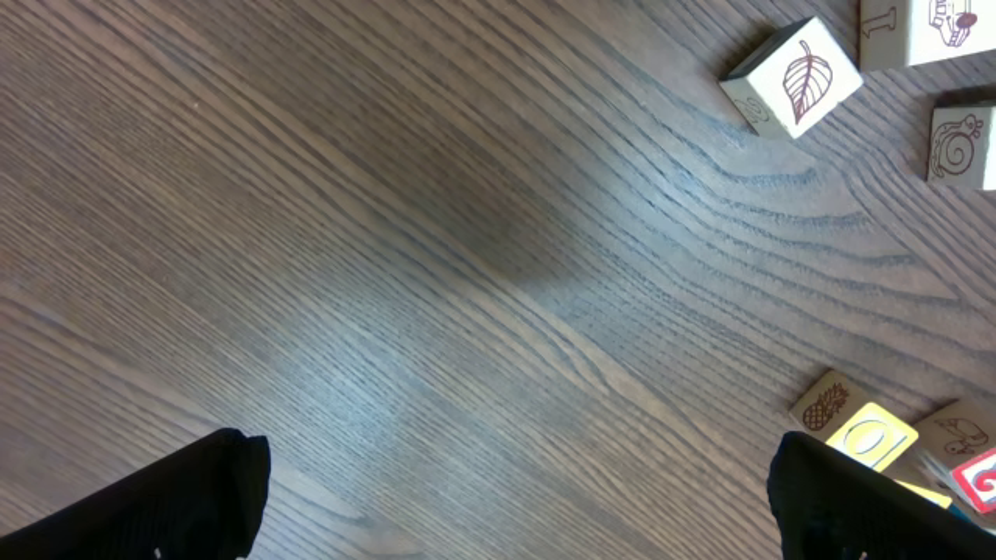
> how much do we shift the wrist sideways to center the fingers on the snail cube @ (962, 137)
Probably 18 centimetres to the right.
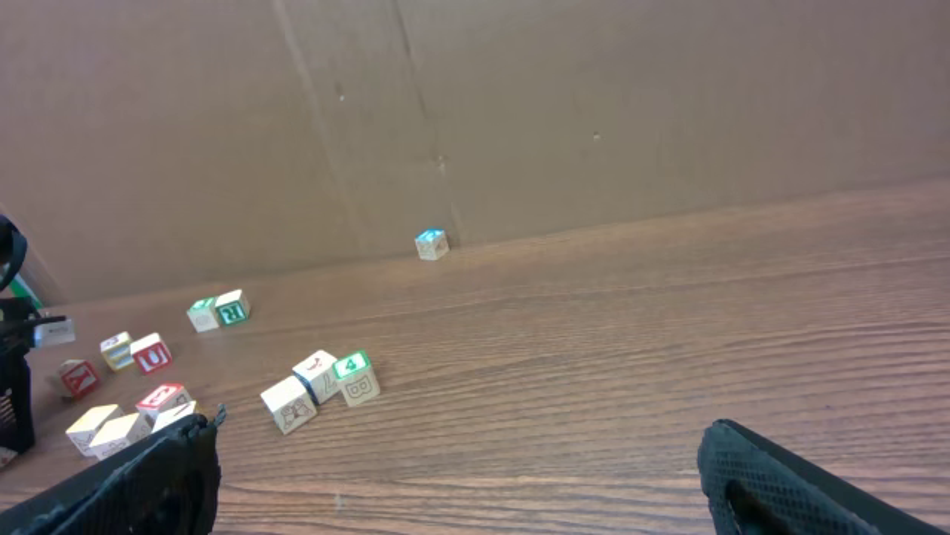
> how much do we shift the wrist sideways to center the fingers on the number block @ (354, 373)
Probably 10 centimetres to the left.
